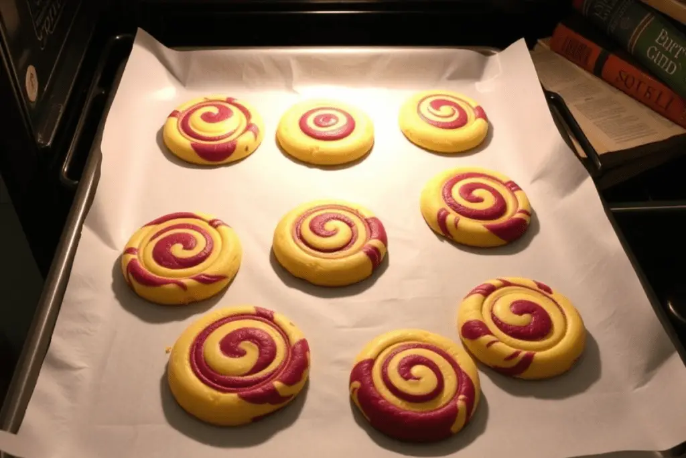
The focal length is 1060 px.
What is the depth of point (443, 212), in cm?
63.1
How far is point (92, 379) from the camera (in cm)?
54.1
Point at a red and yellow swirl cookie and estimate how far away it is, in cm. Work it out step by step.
Position in the image: (238, 365)
Opposite edges: (170, 383), (309, 347)
Size in the image = sqrt((309 - 170)^2 + (383 - 347)^2) = 144 px
Physical size: about 7.4 cm
Depth = focal length * physical size / size in the image = 1060 * 7.4 / 144 = 54.5 cm
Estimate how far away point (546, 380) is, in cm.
55.7
